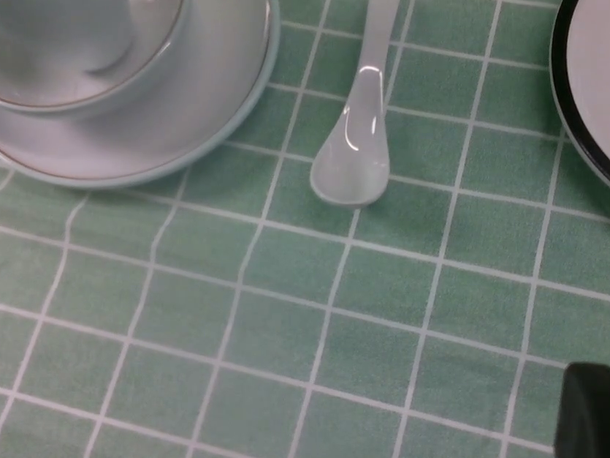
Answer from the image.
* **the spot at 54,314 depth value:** 35.6 centimeters.
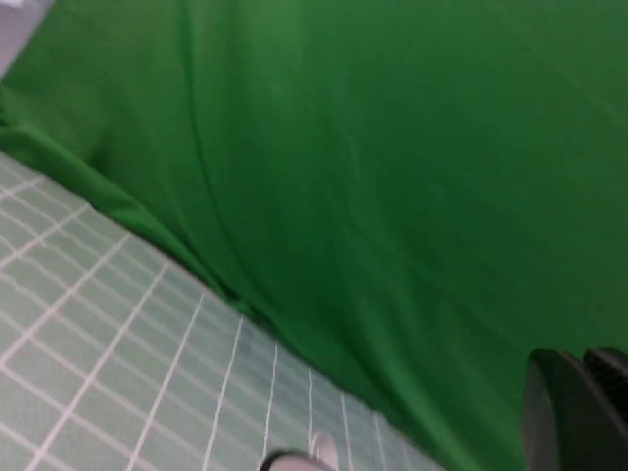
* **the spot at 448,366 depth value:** 69.8 centimeters.
